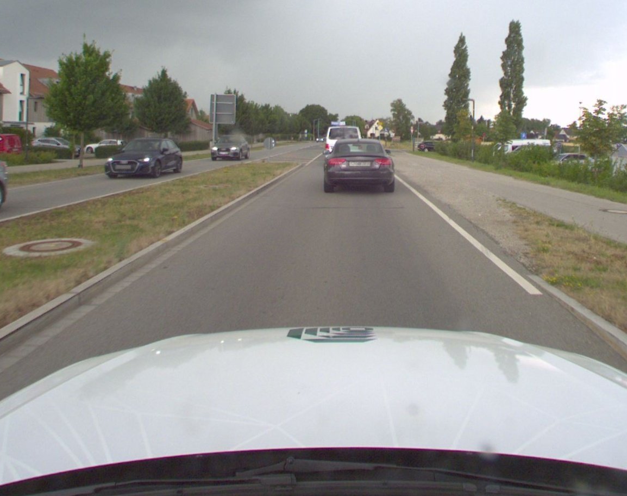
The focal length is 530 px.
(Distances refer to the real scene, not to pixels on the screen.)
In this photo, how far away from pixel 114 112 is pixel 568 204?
2353cm

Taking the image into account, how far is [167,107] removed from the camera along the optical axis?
38.8 m

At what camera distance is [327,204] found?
11.4m

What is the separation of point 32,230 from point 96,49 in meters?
23.2

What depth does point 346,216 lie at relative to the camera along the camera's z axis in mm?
9677

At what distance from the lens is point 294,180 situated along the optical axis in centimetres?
1750

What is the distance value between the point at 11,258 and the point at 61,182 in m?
11.9

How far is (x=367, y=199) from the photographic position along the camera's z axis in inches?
484

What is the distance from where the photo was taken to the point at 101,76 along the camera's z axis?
27.7m

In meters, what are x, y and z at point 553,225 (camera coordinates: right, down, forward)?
(4.15, -0.39, 9.19)

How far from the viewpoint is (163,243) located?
7031mm

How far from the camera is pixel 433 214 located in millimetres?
9896

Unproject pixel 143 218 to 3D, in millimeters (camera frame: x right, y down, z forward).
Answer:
(-2928, -531, 9267)

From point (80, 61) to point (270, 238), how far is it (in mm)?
24538

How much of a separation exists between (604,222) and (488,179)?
11.4 m

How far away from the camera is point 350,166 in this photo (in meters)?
12.7

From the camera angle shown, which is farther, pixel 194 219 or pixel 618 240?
pixel 194 219

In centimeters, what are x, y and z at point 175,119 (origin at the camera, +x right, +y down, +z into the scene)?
(-1065, -965, 3959)

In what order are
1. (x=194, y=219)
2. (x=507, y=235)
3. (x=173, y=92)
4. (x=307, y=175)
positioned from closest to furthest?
1. (x=507, y=235)
2. (x=194, y=219)
3. (x=307, y=175)
4. (x=173, y=92)

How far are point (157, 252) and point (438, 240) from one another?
382 cm

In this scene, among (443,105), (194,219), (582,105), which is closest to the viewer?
(194,219)

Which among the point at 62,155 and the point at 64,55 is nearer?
the point at 64,55

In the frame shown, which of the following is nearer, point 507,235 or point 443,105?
point 507,235
